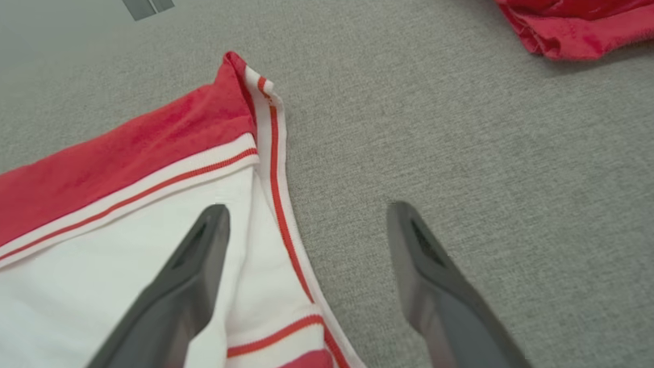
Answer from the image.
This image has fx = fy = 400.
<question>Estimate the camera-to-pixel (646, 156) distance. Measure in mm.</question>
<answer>165 millimetres</answer>
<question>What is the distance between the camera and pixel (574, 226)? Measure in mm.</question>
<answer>155 millimetres</answer>
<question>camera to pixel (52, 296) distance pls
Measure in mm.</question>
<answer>157 millimetres</answer>
